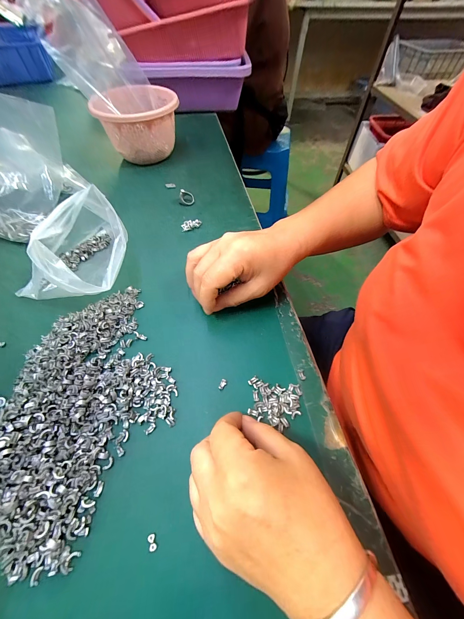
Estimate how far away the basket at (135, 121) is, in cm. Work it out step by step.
Edges: (88, 105), (178, 105)
True span: about 16.9 cm
Span in pixels = 178 - 88 = 90 px
Focal length: about 240 px
Depth = focal length * true span / span in pixels = 240 * 16.9 / 90 = 45.1 cm
